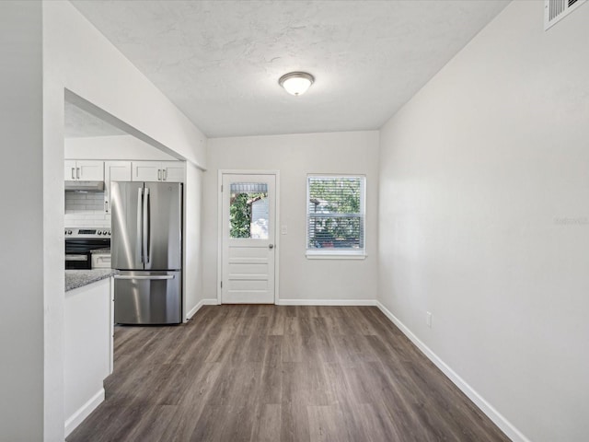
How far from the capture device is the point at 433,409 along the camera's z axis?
191 cm

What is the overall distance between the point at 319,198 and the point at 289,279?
1337mm

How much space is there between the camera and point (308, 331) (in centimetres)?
326

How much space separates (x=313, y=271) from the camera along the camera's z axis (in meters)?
4.21

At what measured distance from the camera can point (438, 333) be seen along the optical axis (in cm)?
248

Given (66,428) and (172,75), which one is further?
(172,75)

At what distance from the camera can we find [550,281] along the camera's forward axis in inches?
56.2

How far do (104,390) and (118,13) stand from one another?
2.56 m

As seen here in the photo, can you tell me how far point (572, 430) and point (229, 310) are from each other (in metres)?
3.49

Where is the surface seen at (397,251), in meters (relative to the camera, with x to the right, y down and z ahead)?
(1.29, 0.39, 3.46)

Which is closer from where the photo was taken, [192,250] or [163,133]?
[163,133]

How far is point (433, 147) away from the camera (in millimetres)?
2617

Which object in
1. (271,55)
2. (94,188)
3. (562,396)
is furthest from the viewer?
(94,188)

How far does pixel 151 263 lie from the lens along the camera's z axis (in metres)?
3.37

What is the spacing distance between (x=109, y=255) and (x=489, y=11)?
437cm

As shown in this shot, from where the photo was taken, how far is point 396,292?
3484 millimetres

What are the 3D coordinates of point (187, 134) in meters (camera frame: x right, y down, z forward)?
(-1.32, -1.06, 3.38)

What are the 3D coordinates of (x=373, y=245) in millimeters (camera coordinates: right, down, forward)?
(1203, 373, 4203)

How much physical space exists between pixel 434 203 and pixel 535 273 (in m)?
1.15

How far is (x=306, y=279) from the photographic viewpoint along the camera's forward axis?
13.9 ft

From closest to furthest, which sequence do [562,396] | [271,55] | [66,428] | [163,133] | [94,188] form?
[562,396]
[66,428]
[271,55]
[163,133]
[94,188]

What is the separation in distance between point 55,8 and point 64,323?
1.71 m

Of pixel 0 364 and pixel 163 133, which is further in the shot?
pixel 163 133
